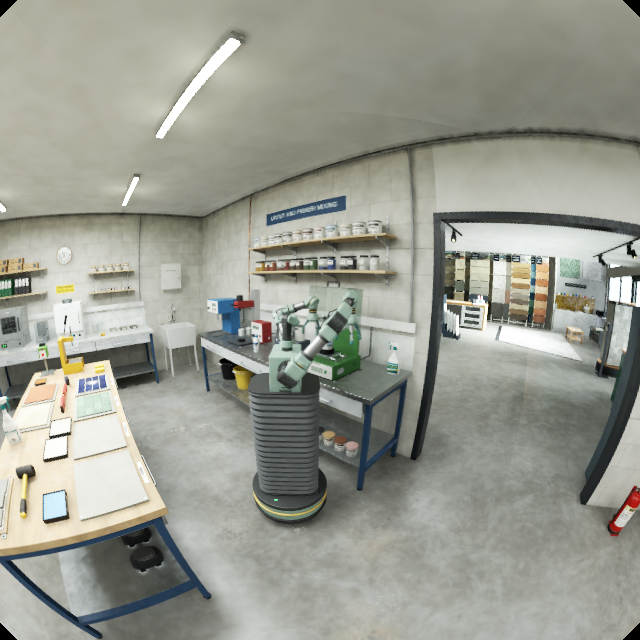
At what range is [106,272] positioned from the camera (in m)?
3.244

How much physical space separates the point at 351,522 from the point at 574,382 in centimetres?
502.8

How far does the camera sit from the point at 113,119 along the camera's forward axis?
1085mm

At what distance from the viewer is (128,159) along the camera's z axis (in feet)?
5.752

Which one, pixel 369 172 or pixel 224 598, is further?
pixel 369 172

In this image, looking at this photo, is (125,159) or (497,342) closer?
(125,159)

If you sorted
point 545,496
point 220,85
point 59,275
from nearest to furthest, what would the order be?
point 220,85, point 545,496, point 59,275

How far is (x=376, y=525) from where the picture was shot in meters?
1.474

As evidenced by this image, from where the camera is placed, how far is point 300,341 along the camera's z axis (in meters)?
2.585

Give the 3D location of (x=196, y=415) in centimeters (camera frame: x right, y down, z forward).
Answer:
(-155.1, 119.9, 294.2)

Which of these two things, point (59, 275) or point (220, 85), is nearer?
point (220, 85)

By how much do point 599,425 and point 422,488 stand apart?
2930 millimetres

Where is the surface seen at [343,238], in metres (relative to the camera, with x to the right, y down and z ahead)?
(0.205, -0.710, 2.234)

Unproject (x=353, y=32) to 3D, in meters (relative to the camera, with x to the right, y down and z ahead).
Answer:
(0.157, -1.344, 0.706)

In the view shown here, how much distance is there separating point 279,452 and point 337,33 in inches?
90.55

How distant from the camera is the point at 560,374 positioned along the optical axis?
3.812 metres

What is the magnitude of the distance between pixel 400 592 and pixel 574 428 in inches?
120.65

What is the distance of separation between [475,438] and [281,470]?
7.286 ft

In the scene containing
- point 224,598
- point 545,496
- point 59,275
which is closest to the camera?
point 224,598

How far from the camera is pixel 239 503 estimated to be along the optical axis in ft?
5.441

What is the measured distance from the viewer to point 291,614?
30.75 inches

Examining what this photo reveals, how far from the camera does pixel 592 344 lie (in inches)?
225.31

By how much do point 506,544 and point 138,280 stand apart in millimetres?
5743
